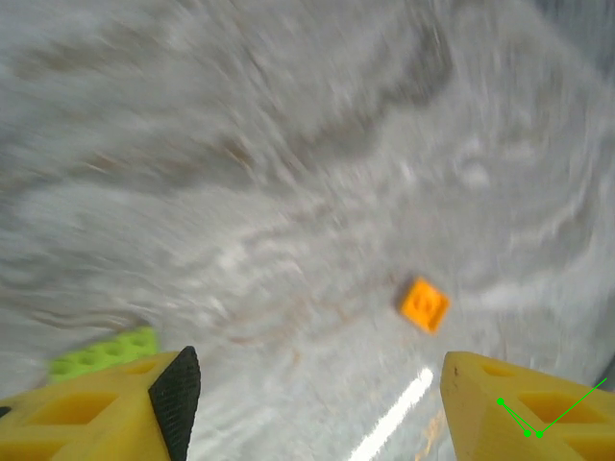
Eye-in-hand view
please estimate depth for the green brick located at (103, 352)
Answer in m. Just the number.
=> 0.241
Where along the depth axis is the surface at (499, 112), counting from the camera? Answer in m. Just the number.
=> 0.382
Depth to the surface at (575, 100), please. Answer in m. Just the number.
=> 0.410
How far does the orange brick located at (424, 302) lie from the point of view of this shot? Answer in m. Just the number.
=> 0.302
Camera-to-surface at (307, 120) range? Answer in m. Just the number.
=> 0.330
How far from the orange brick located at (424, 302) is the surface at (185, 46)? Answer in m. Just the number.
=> 0.295
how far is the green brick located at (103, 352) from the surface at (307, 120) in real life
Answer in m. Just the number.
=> 0.235
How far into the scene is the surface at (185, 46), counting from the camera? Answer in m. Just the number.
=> 0.322
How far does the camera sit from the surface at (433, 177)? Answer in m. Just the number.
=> 0.344
